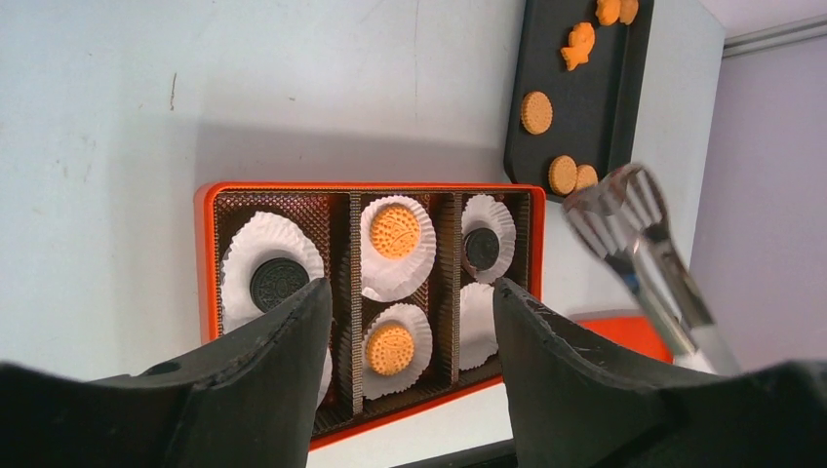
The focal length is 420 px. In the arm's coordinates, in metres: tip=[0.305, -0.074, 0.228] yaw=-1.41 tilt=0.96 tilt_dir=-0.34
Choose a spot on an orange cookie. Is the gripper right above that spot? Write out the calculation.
Orange cookie: at (388, 353)
Going straight down, the gripper lands at: (259, 241)
Gap right in the image ≈ 0.113 m
Gap up in the image ≈ -0.110 m
Image right, in the arm's axes = (cos(yaw), sin(yaw)) = (cos(-1.41), sin(-1.41)) = (0.160, -0.987)
Image up, in the arm's axes = (-sin(yaw), cos(yaw)) = (0.987, 0.160)
Move = gap right × image right + gap up × image up = 0.113 × (0.160, -0.987) + (-0.110) × (0.987, 0.160) = (-0.090, -0.129) m
Goal = tip + move = (0.305, -0.074) + (-0.090, -0.129) = (0.215, -0.203) m
Length of the move = √((-0.090)² + (-0.129)²) = 0.157 m
Lined up (within 0.02 m)? 0.157 ≥ 0.02, so no
